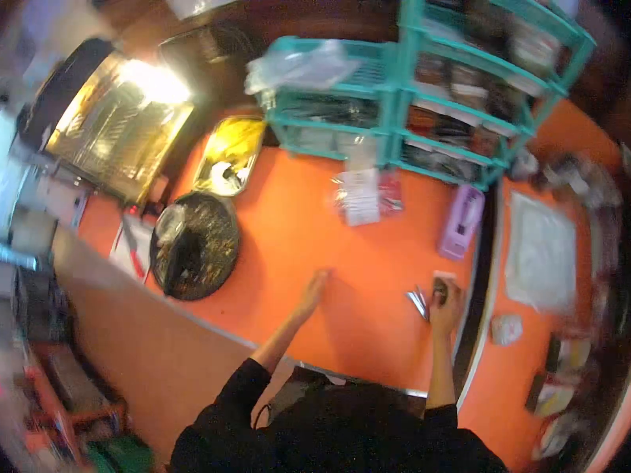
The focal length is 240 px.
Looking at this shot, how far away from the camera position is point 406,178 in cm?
62.7

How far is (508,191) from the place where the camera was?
48.9 cm

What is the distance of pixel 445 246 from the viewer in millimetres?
538

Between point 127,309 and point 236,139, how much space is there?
841mm

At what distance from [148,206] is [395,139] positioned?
30.96 inches

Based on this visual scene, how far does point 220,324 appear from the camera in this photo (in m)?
0.632

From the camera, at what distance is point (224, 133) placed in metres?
0.774

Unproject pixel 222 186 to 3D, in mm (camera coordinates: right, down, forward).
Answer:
(-290, -159, 710)

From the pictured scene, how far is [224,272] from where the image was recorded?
2.066ft

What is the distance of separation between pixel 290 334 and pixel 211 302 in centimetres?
31.2

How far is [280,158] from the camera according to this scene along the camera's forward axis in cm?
81.7

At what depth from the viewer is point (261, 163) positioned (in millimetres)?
820

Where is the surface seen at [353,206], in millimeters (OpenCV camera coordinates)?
(93, -72, 580)

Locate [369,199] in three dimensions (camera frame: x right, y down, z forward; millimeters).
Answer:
(131, -90, 574)

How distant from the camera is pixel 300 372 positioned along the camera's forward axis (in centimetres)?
55.1

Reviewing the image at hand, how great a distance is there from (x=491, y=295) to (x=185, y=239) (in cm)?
84.9
